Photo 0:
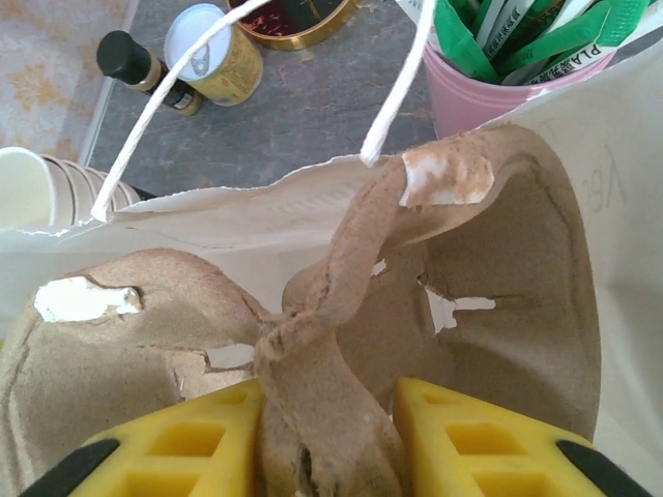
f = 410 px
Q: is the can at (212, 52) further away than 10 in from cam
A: yep
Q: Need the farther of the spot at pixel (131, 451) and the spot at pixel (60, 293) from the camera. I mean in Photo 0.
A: spot at pixel (60, 293)
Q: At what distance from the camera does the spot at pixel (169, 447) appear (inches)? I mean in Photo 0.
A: 2.6
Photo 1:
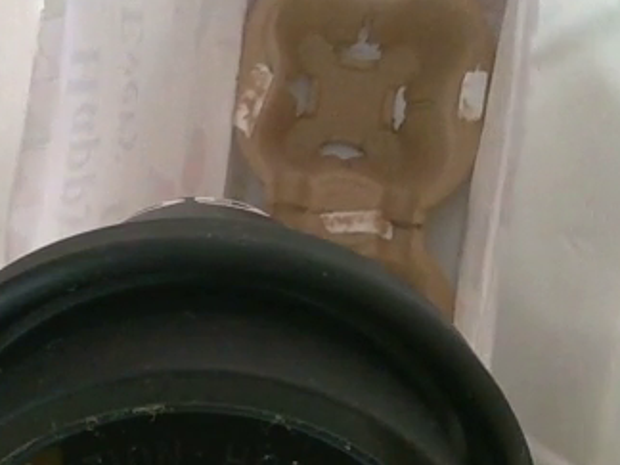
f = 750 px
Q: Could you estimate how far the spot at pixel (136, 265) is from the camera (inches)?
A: 3.2
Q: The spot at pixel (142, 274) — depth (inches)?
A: 3.2
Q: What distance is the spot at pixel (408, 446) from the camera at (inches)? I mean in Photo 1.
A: 2.9
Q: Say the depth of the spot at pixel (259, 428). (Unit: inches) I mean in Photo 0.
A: 2.8
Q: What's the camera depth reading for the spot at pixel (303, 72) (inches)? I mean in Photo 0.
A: 16.2
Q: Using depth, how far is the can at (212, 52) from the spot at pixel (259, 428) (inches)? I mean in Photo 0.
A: 15.1
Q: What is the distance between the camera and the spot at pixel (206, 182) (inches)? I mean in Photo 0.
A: 17.1
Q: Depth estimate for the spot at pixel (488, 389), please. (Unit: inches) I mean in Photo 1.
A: 3.6
